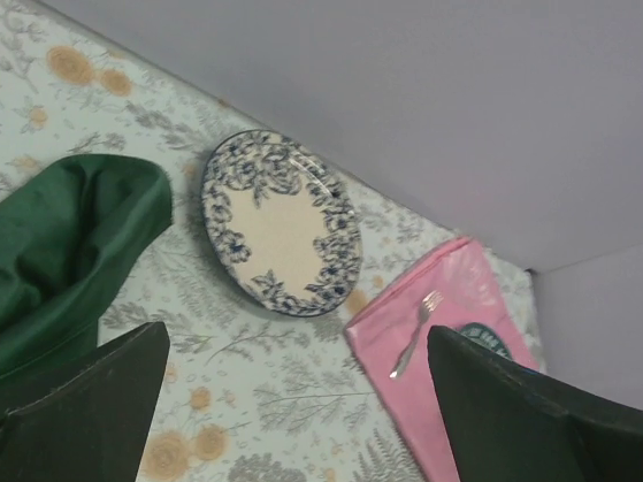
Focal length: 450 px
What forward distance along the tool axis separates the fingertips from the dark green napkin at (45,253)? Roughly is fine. 135 mm
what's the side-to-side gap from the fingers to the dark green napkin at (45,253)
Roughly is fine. Left: 181 mm
